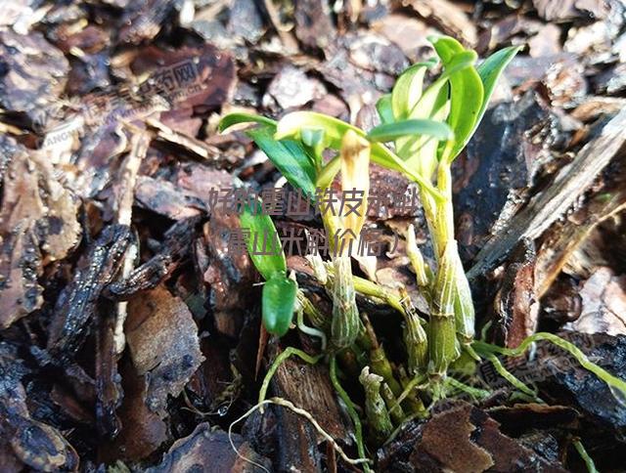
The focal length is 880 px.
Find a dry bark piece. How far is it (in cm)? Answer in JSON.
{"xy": [501, 168], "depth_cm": 20.0}
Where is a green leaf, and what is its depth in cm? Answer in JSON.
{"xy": [335, 141], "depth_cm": 15.2}
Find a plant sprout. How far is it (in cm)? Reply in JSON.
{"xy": [446, 285], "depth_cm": 16.2}
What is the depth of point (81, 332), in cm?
17.7
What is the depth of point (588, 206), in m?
0.20
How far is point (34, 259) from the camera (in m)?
0.19
